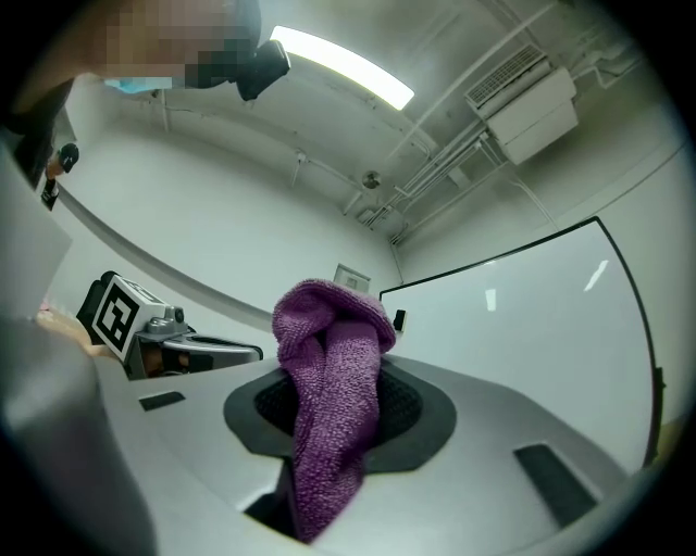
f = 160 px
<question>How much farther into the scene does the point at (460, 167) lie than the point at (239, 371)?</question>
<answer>1385mm</answer>
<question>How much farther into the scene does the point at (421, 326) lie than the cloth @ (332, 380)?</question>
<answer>681mm</answer>
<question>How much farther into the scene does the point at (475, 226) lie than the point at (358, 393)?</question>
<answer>1338mm</answer>
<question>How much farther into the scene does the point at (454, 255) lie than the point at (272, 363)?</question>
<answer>1473mm</answer>
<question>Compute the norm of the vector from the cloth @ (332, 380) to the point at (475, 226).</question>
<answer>1991mm</answer>
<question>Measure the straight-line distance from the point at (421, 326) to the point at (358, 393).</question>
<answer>815mm</answer>
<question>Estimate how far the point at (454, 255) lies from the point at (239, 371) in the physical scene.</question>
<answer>1945mm</answer>
